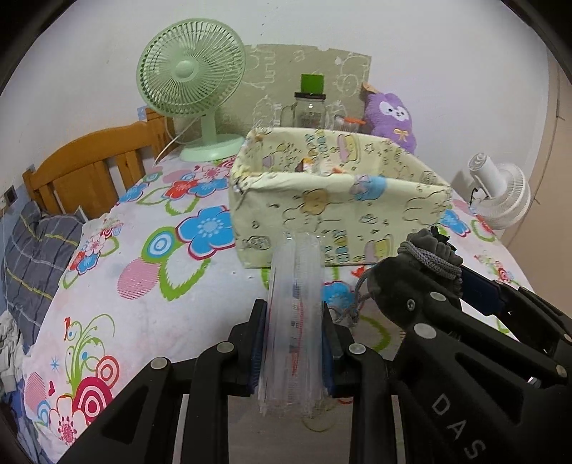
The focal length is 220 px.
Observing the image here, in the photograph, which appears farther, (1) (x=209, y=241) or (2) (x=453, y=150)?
(2) (x=453, y=150)

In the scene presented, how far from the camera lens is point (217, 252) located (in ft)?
0.743

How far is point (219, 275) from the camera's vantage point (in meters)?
0.204

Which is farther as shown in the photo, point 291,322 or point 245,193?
point 245,193

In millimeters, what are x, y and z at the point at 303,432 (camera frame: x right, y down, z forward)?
(10, 121, 108)

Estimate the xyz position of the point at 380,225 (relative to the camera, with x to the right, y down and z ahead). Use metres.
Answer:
(0.079, -0.021, 0.178)

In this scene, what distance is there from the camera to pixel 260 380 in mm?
84

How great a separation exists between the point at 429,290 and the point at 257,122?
0.613 metres

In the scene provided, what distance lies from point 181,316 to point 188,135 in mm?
569

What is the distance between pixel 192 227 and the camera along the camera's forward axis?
0.840ft

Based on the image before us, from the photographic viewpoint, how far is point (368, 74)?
0.442 metres

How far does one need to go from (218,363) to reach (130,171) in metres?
0.757

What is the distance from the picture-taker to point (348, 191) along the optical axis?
151mm

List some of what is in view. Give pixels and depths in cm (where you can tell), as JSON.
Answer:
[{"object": "cream fabric storage box", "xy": [340, 221], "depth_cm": 17.3}, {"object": "wooden headboard", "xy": [89, 164]}, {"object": "green fan", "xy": [193, 71], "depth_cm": 26.2}, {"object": "clear plastic pouch", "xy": [295, 303]}, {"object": "grey pouch", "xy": [429, 253], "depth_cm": 9.6}, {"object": "purple plush toy", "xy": [391, 118], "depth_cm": 43.9}]

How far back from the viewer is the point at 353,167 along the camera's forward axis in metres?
0.285

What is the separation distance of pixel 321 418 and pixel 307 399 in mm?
65

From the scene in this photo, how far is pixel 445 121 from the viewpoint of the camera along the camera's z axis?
1.684 ft

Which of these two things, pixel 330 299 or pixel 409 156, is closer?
pixel 330 299
